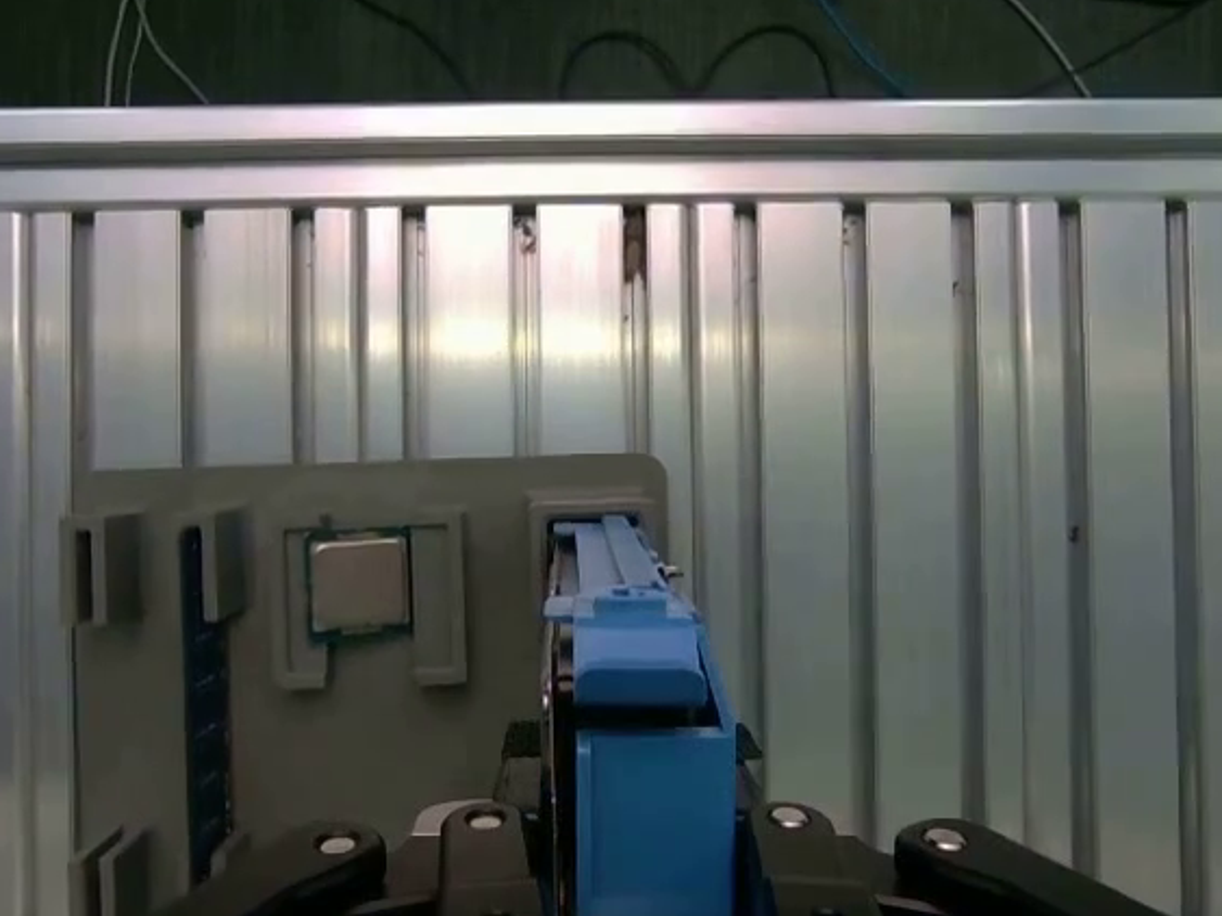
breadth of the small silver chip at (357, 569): 3 cm
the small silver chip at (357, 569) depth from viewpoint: 29 cm
